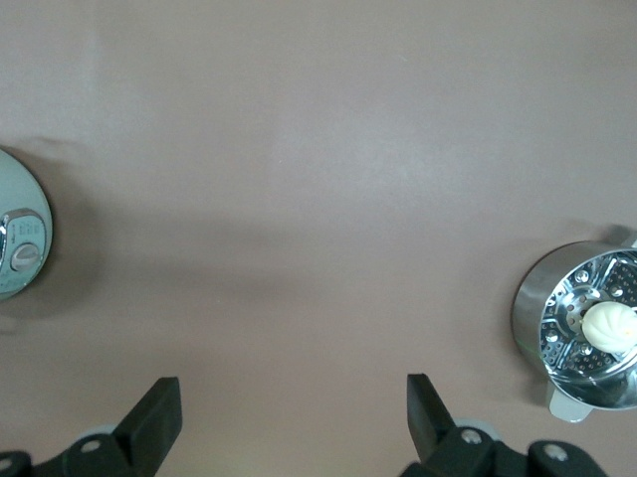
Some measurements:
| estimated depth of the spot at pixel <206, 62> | 56.3 cm |
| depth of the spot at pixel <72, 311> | 61.6 cm |
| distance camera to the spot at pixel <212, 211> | 59.4 cm |
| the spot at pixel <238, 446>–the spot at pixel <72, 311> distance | 35.3 cm |
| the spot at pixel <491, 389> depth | 63.0 cm |
